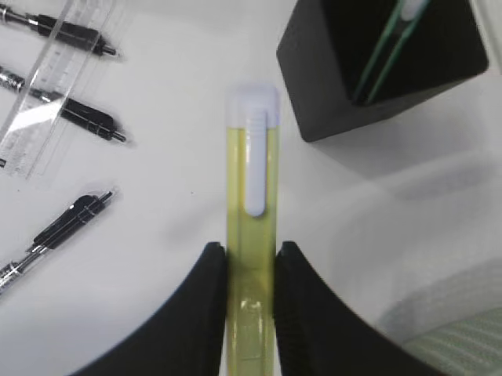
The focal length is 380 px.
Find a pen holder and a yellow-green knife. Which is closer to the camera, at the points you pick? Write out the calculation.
Pen holder: at (329, 87), depth ≈ 19.8 cm
Yellow-green knife: at (251, 180), depth ≈ 10.7 cm
Depths: 10.7 < 19.8
Answer: yellow-green knife
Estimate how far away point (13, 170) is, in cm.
26.1
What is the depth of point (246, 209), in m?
0.107
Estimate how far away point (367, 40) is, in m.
0.182
